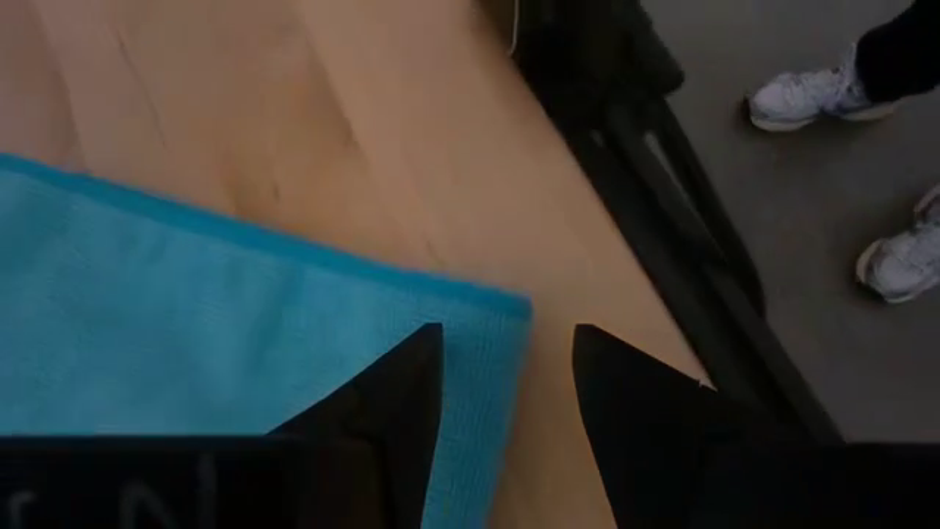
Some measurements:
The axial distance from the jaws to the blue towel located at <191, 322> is 3.0 centimetres.
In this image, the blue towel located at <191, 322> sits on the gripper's left.
